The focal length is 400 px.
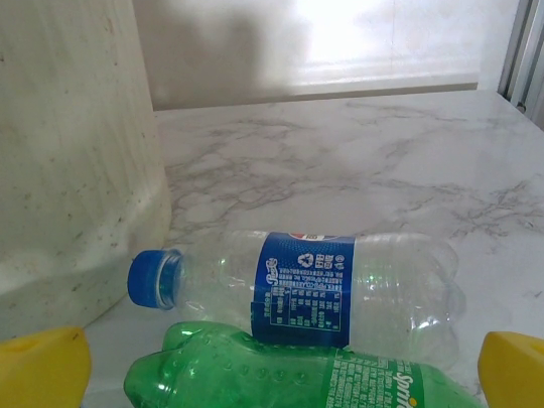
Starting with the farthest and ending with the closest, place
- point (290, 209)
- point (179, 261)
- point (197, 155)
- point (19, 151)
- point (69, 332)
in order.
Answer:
1. point (197, 155)
2. point (290, 209)
3. point (179, 261)
4. point (19, 151)
5. point (69, 332)

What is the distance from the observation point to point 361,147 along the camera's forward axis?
0.36 meters

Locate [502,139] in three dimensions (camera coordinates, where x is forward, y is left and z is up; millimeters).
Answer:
(354, -211, 59)

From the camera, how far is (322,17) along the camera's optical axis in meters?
0.43

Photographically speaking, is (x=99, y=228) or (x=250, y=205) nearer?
(x=99, y=228)

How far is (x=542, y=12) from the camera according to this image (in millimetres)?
395

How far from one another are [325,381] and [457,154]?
0.28 meters

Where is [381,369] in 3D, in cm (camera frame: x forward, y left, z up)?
(13.1, -3.6, -5.5)

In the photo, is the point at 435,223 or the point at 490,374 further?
the point at 435,223

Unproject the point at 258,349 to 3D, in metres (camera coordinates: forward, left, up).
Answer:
(0.150, 0.005, -0.055)

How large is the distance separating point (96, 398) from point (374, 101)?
0.38 metres

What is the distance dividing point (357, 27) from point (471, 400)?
40.3cm

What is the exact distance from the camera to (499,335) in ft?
0.28

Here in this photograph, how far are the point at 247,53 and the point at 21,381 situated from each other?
1.419 ft

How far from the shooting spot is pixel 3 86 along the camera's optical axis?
0.15 meters

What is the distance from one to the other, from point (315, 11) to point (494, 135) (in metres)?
0.22

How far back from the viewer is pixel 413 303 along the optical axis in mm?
163

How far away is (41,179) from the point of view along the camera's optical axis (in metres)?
0.17

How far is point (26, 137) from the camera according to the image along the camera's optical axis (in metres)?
0.16

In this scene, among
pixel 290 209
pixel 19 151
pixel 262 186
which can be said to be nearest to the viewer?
pixel 19 151

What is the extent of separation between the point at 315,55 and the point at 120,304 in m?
0.35

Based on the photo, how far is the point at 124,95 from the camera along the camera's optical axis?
0.20m

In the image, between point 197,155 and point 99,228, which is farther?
point 197,155
